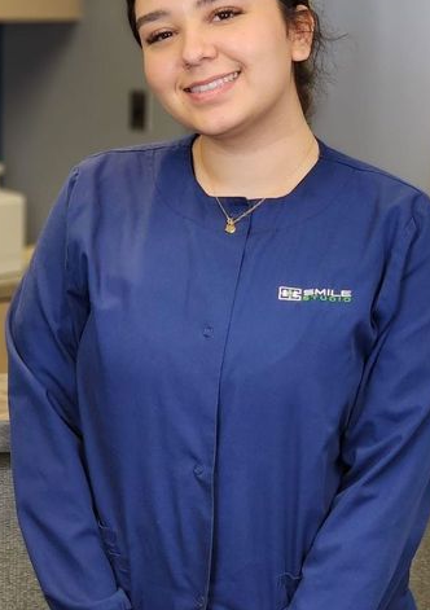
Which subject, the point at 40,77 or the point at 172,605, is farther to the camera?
the point at 40,77

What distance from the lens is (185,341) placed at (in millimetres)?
1500

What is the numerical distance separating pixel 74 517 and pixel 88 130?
3065 millimetres

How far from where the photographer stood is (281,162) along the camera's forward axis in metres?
1.57

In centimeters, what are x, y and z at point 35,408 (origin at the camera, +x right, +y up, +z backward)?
(-19, -11, -158)

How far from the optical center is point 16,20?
4.29 metres

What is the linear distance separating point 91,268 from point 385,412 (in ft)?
1.10

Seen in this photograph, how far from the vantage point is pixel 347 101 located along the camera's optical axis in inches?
171

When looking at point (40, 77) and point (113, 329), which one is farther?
point (40, 77)

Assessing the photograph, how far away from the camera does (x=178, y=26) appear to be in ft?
5.02

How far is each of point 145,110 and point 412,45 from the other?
88 centimetres

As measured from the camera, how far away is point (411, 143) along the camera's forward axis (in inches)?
185

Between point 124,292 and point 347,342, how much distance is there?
0.23 metres

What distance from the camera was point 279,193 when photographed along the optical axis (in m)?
1.57

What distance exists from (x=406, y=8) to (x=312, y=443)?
3.27 metres

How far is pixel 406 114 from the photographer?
183 inches

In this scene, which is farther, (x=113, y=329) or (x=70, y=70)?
(x=70, y=70)

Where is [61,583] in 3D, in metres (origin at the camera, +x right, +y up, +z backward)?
(-0.16, -0.29, -1.54)

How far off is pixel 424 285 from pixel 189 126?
29 cm

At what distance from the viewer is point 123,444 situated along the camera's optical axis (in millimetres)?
1532

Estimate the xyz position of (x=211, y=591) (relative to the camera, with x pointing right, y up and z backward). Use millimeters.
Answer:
(-3, -295, -1544)
